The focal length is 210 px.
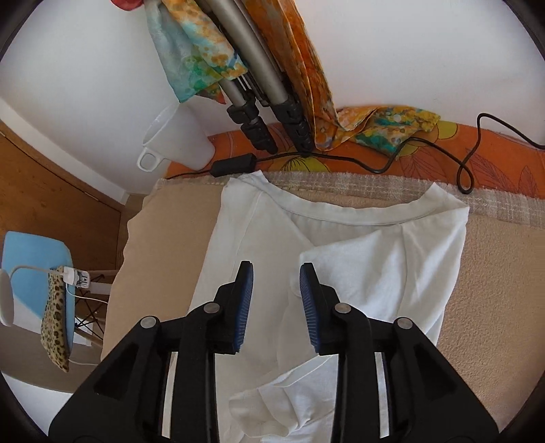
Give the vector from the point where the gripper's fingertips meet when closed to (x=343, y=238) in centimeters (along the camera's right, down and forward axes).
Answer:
(5.4, -1.8, 2.7)

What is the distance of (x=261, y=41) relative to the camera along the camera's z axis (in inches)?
4.66

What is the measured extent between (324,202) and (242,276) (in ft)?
0.348

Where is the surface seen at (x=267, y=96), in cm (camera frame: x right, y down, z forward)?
(-0.5, -9.9, 15.6)

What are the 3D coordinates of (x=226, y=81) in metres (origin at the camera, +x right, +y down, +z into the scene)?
(-0.041, -0.118, 0.156)

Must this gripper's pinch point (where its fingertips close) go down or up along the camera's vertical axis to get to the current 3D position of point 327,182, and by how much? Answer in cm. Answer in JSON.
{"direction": "up", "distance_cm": 6.6}

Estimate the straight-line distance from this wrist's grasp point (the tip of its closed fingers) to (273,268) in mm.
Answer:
42

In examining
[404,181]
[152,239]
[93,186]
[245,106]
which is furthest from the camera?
[93,186]

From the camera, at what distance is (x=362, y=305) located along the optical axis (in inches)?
4.94

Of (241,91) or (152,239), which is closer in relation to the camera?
(241,91)

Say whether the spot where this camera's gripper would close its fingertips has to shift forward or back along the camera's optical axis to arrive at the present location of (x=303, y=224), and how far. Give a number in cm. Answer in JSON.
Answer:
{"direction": "forward", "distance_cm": 4.9}

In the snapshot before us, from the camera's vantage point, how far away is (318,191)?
0.187 metres

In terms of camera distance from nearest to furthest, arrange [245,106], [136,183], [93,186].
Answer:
[245,106]
[136,183]
[93,186]

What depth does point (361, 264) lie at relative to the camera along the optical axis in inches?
5.44

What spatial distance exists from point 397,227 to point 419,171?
2.39 inches

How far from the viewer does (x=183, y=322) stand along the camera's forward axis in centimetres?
7.2

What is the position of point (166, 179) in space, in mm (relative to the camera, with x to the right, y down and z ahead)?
(-199, -66, 350)

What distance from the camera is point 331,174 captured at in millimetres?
189

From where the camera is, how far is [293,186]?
0.662ft

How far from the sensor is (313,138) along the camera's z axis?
0.629 feet

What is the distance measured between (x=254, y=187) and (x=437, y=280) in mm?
178

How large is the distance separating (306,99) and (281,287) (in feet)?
0.517

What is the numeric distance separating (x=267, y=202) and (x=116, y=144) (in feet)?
2.020

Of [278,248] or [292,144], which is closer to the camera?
[278,248]

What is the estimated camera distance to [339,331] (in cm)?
6.7

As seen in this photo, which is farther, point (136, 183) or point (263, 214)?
point (136, 183)
